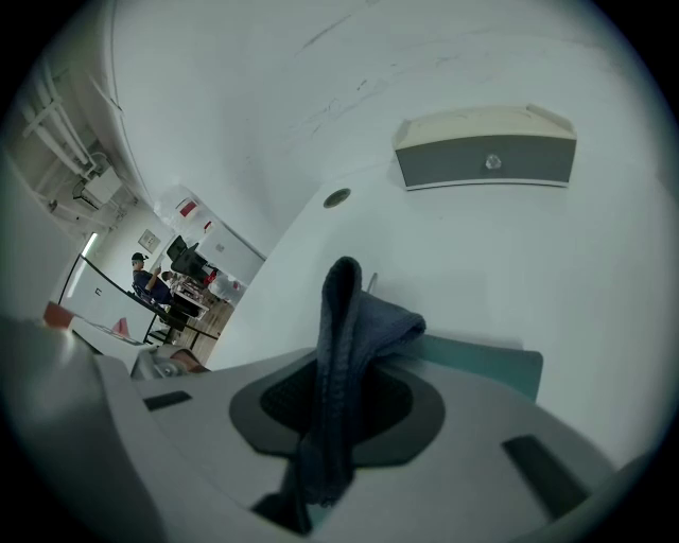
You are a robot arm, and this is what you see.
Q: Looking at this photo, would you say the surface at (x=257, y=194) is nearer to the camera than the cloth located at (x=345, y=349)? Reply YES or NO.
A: NO
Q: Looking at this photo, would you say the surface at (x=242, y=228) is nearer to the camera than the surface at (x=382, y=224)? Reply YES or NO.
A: NO
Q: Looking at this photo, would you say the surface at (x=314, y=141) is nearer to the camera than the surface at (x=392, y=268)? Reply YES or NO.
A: NO
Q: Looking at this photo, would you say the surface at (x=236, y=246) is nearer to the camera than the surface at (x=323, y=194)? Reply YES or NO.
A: NO
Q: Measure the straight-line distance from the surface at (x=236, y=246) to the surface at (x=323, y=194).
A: 1.020 m
